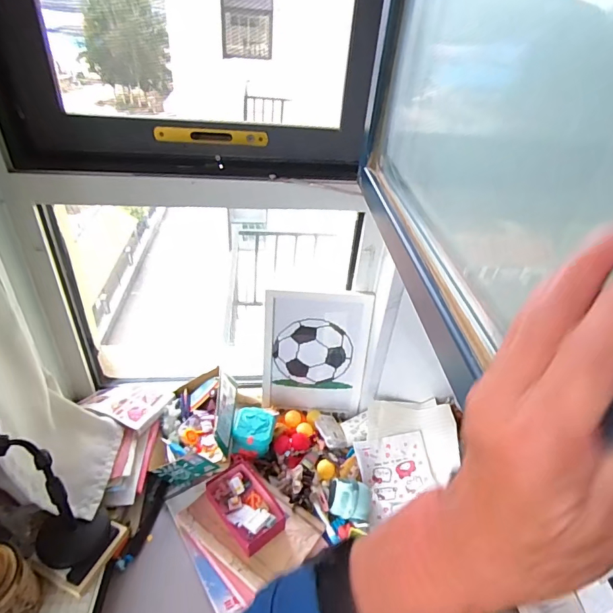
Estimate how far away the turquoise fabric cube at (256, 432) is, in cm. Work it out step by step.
Endpoints: (254, 406), (254, 457)
True span: about 10.7 cm
Span in pixels = 457 - 406 = 51 px
Focal length: about 430 px
Depth = focal length * true span / span in pixels = 430 * 10.7 / 51 = 90.2 cm
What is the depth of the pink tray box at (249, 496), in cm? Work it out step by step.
Endpoints: (221, 472), (270, 541)
True span: about 15.8 cm
Span in pixels = sqrt((270 - 221)^2 + (541 - 472)^2) = 85 px
Depth = focal length * true span / span in pixels = 430 * 15.8 / 85 = 79.9 cm
